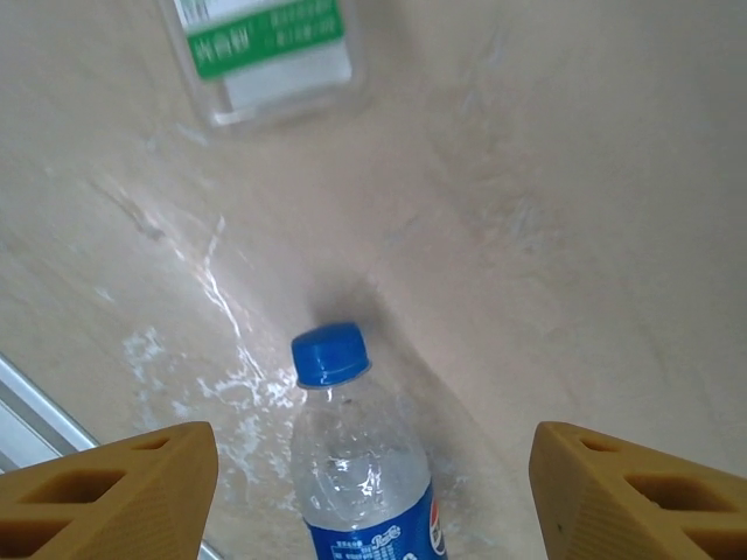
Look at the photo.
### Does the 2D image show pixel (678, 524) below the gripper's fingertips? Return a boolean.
true

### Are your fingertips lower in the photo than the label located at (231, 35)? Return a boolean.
true

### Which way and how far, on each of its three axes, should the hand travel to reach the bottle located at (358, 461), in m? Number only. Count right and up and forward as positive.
(-0.006, -0.072, 0.059)

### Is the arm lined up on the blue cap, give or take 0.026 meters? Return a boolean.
false

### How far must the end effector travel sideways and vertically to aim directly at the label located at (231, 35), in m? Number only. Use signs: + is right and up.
(-0.049, 0.076)

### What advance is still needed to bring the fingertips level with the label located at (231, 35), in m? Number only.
0.104

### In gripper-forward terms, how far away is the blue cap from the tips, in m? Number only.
0.078

